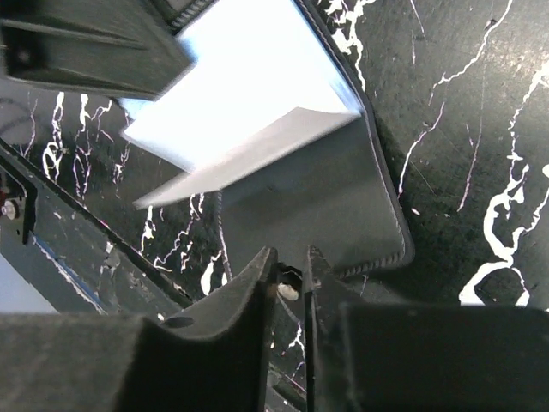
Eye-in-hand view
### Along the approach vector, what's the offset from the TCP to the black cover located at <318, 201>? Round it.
Approx. 5 centimeters.

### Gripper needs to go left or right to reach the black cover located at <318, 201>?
Should be right.

